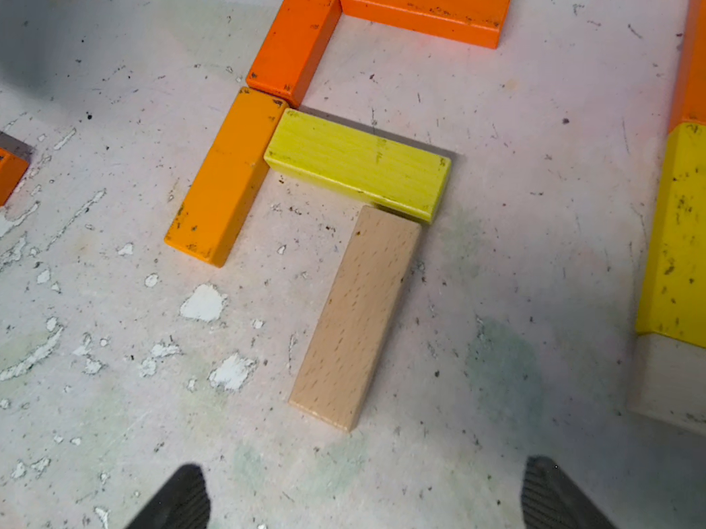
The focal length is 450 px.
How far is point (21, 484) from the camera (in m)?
0.217
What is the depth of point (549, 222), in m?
0.213
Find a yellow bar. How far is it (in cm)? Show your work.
Pixel: (371, 167)
Edge pixels: (273, 135), (442, 192)
Size in the image = sqrt((442 - 273)^2 + (192 - 135)^2) = 178 px
Real size ≈ 9.0 cm
Distance from the camera = focal length * real size / size in the image = 450 * 9.0 / 178 = 22.8 cm
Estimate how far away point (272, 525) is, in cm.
19.5
